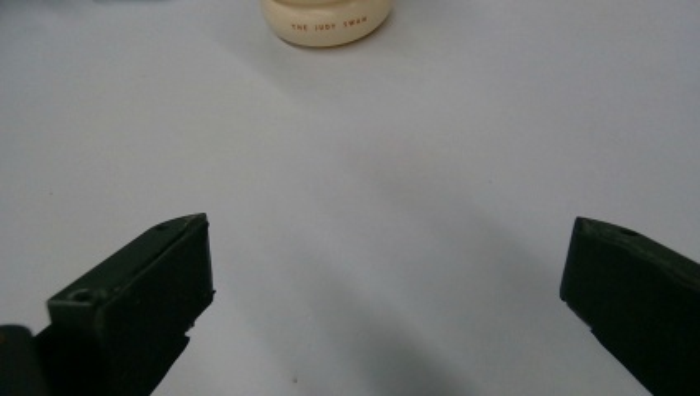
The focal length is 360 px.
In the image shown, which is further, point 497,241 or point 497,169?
point 497,169

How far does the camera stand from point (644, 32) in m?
0.243

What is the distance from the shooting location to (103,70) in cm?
28.7

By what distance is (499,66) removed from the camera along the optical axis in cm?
23.8

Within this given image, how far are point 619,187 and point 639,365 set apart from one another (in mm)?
135

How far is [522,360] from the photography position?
0.139 meters

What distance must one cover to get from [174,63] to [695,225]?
13.34 inches

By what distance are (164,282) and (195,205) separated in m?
0.140

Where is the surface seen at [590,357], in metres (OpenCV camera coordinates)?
(0.092, 0.061, 0.136)

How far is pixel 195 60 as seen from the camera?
0.920ft

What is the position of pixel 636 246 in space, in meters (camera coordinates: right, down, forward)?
(0.057, 0.010, 0.071)

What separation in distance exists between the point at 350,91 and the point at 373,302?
0.467 feet

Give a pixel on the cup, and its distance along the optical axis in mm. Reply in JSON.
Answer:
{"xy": [327, 20], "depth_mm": 244}

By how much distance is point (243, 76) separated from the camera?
0.261 metres

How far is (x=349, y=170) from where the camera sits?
0.202 meters

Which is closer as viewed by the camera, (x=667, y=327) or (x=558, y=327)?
(x=667, y=327)

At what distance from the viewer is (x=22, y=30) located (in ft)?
1.112
